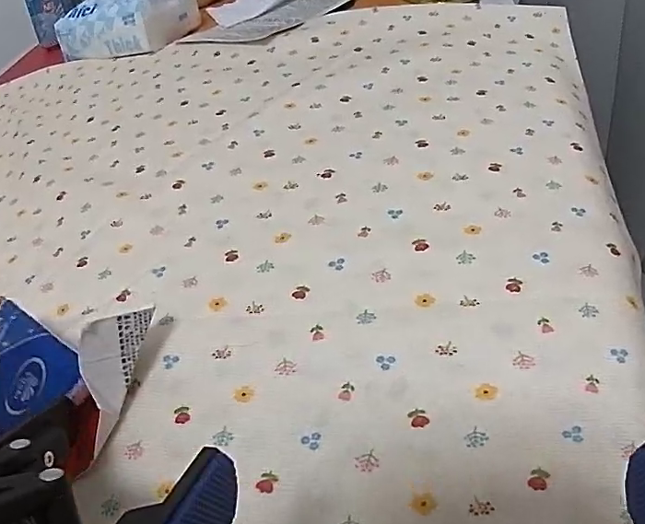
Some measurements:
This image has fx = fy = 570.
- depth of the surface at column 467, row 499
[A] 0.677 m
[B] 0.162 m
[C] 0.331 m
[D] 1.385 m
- [B] 0.162 m
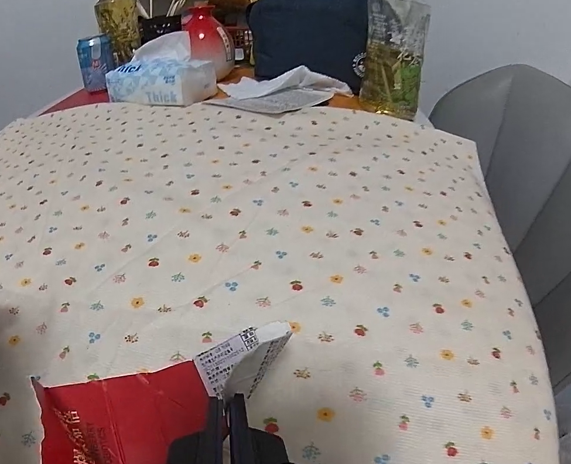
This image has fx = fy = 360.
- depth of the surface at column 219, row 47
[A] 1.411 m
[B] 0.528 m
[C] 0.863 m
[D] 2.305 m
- [B] 0.528 m
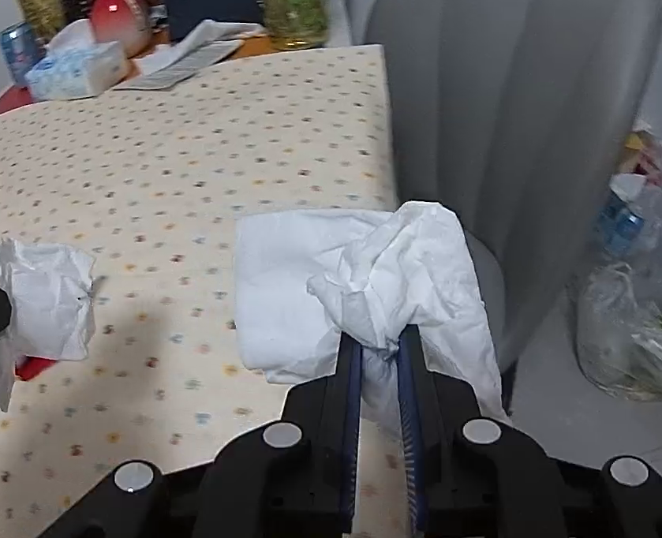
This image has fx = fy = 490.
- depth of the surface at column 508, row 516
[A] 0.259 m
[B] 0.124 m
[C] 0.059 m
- [C] 0.059 m
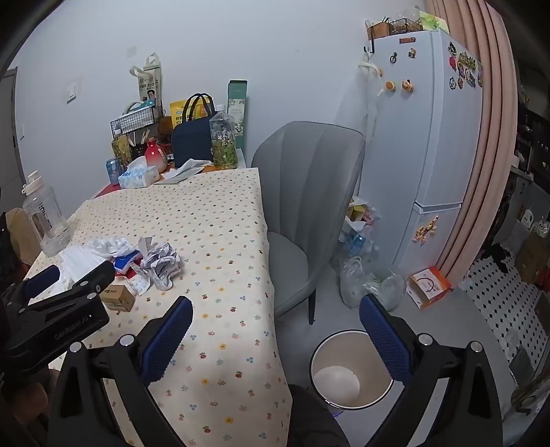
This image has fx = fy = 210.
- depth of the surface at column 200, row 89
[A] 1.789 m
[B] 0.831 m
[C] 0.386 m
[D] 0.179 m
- [B] 0.831 m
